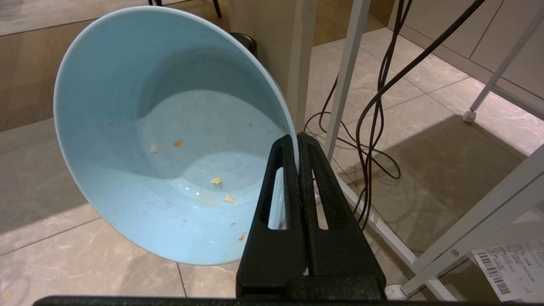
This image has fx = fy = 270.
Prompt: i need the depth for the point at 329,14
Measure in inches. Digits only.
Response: 72

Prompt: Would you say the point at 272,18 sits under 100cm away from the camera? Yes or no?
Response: yes

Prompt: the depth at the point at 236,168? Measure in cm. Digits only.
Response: 18

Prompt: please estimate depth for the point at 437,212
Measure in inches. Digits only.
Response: 34

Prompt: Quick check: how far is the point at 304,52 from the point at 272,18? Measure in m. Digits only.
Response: 0.17

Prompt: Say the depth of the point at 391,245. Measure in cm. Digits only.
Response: 65

